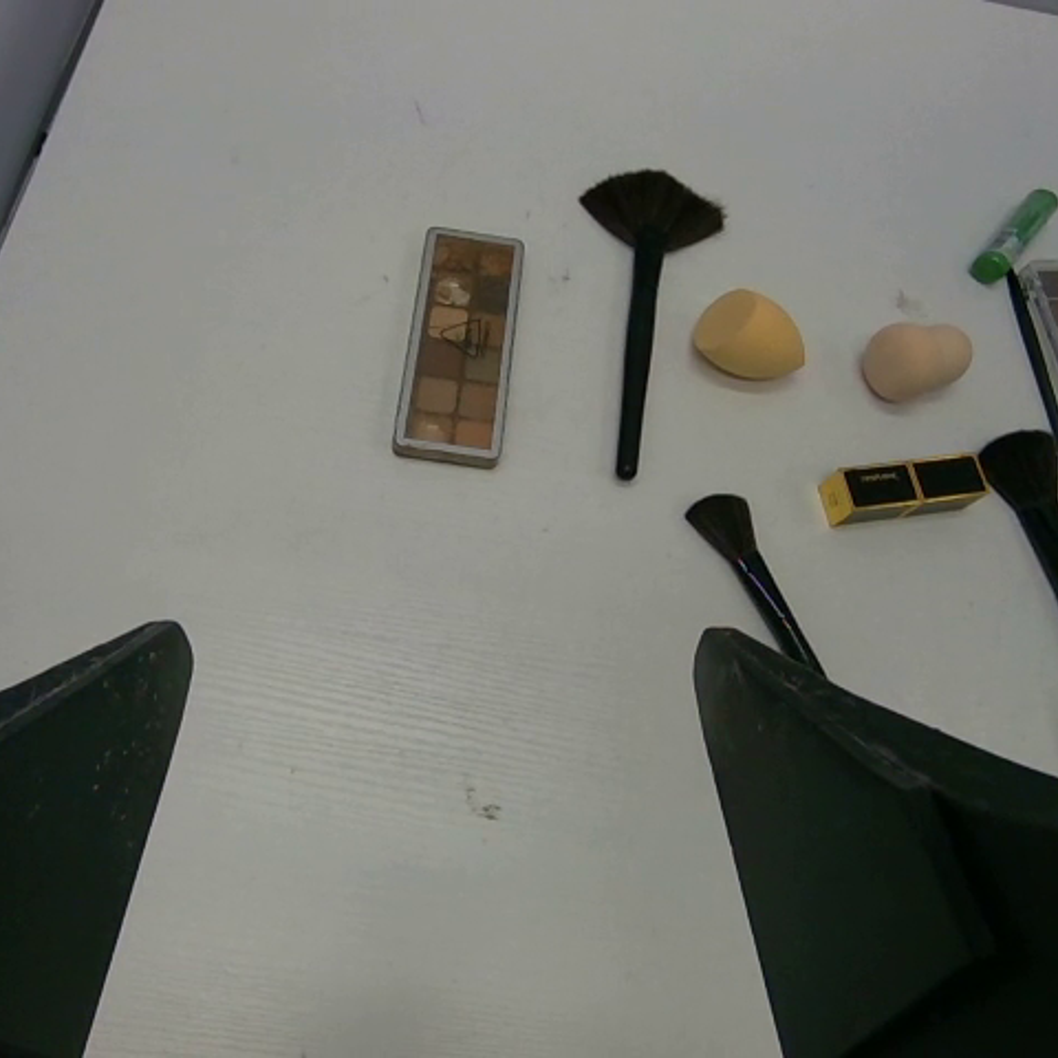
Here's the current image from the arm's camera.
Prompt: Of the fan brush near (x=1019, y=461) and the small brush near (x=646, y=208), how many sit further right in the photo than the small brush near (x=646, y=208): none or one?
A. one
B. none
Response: A

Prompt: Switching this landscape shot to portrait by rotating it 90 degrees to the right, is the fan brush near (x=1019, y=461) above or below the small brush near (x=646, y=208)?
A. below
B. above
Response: A

